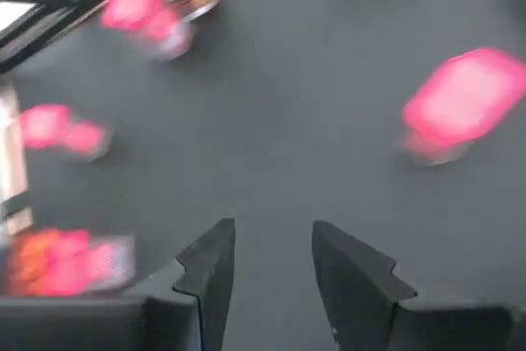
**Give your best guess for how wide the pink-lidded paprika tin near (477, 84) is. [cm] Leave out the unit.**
7.9

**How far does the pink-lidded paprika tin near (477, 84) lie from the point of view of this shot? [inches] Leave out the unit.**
9.4

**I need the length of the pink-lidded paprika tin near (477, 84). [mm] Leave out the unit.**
132

